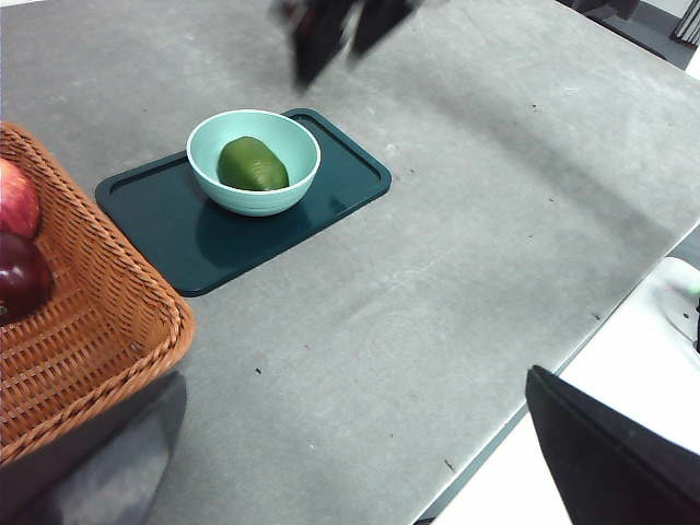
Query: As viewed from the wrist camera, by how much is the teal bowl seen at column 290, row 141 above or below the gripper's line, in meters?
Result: 0.011 up
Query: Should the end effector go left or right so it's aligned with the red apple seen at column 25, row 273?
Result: left
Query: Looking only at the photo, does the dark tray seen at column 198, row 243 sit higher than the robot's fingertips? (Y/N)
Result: Y
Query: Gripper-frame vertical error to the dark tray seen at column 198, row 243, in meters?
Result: 0.069 down
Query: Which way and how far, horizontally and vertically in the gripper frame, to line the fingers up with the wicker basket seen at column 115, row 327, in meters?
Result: 0.184 left, then 0.106 down
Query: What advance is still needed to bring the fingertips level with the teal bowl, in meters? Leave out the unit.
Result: 0.404
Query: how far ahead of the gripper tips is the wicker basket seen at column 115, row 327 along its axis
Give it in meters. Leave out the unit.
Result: 0.230
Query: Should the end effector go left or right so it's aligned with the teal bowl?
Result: left
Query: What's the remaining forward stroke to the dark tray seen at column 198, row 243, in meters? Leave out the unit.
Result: 0.320
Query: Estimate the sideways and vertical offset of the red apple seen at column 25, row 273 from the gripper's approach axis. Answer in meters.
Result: 0.230 left, then 0.056 down
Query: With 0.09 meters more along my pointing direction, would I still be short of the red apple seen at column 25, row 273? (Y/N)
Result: Y
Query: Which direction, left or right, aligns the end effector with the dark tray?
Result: left
